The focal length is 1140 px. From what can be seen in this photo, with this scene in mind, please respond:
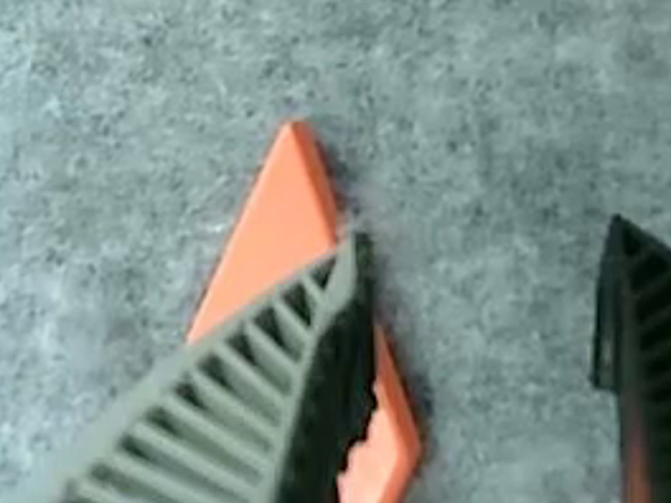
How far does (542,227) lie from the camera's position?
154 millimetres

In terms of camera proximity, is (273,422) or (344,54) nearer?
(273,422)

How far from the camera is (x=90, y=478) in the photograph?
0.327 feet

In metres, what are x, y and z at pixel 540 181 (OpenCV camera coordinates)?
(0.028, -0.009, 0.154)

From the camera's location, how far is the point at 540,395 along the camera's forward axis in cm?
15.5

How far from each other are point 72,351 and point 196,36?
49 mm

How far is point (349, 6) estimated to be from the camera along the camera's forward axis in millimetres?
162

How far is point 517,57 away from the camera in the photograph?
15.5 centimetres

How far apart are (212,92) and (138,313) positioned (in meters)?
0.034

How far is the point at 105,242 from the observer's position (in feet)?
0.570

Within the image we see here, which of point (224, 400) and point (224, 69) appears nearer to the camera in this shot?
point (224, 400)

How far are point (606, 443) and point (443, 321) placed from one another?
0.027 metres

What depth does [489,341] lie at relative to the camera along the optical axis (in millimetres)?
157

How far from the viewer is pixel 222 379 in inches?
4.44

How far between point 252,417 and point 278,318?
16 millimetres

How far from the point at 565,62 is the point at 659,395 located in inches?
2.56

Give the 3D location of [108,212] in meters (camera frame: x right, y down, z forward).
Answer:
(-0.033, -0.006, 0.174)

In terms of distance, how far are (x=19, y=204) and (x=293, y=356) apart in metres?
0.078

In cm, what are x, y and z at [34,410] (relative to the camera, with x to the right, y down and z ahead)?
(-4.3, 2.2, 17.8)

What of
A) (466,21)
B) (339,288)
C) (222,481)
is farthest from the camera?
(466,21)

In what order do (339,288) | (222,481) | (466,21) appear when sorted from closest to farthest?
1. (222,481)
2. (339,288)
3. (466,21)

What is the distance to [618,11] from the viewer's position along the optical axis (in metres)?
0.150

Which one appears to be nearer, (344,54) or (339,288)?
(339,288)
